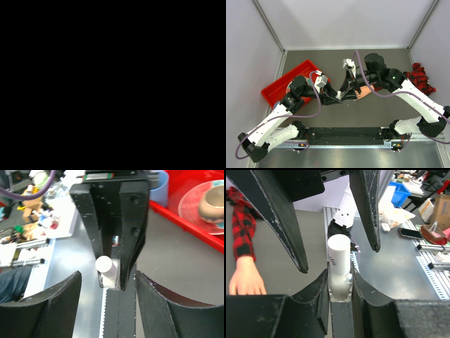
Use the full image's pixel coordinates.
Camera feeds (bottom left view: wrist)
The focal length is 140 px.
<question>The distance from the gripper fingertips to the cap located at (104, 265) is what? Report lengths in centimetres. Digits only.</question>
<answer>1.5</answer>
